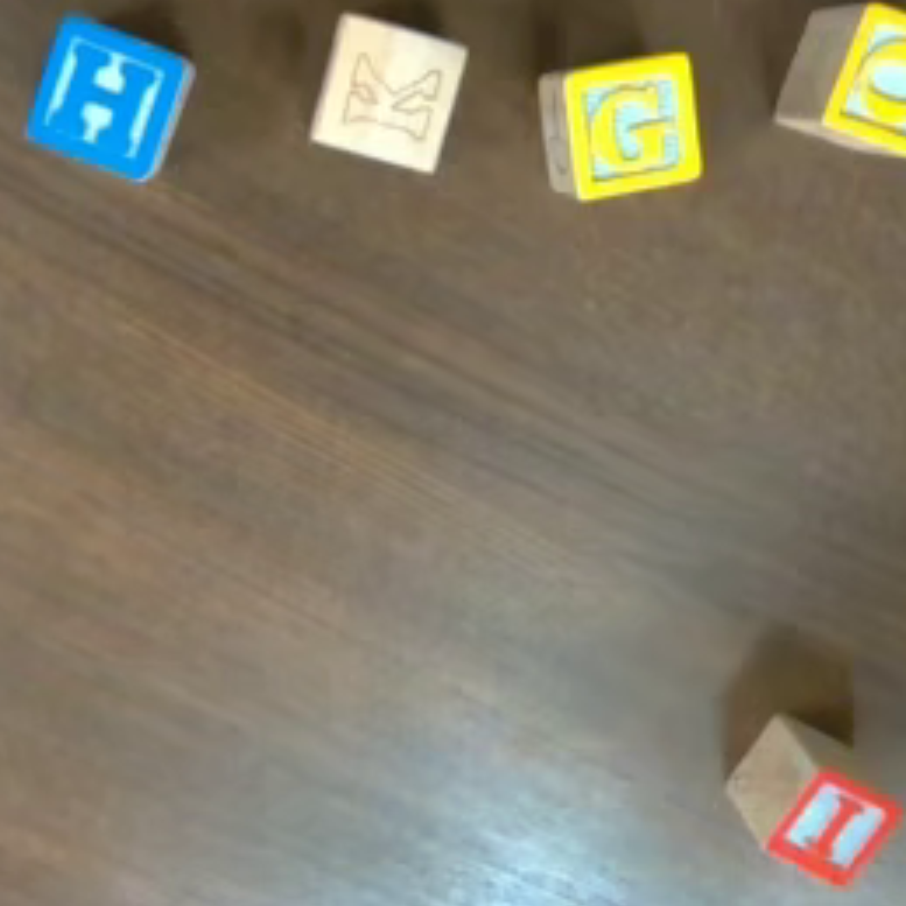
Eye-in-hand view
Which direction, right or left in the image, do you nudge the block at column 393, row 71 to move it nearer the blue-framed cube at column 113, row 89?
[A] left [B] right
A
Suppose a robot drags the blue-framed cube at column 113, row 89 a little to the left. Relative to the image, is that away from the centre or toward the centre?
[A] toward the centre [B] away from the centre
B
